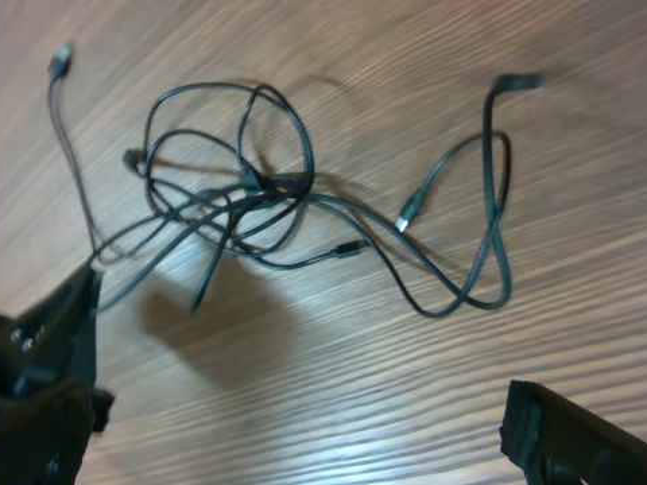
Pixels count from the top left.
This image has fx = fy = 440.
how much farther the point at (x=487, y=34) is than the point at (x=68, y=406): 7 in
the point at (x=425, y=342) depth value: 11 in
the point at (x=406, y=160) observed depth: 11 in
spatial distance the point at (x=68, y=406) to the point at (x=469, y=81): 10 in
larger camera distance the point at (x=162, y=333) or the point at (x=12, y=139): the point at (x=12, y=139)
the point at (x=469, y=81) depth (from camera): 10 in
